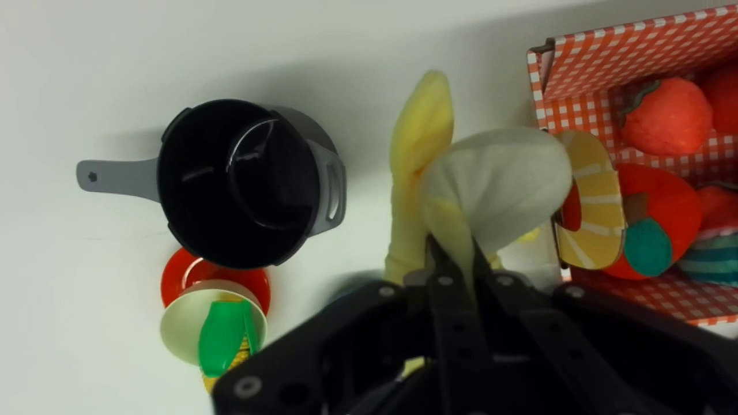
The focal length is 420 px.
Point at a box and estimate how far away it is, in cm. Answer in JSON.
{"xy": [634, 55], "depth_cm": 26.7}
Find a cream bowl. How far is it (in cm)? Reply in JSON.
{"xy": [179, 331], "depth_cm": 33.8}
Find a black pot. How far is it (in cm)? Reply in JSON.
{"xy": [238, 184], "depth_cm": 35.8}
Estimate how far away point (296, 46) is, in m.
0.347
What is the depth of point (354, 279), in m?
0.372
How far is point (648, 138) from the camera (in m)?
0.300
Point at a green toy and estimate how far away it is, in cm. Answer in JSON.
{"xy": [221, 340], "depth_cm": 32.8}
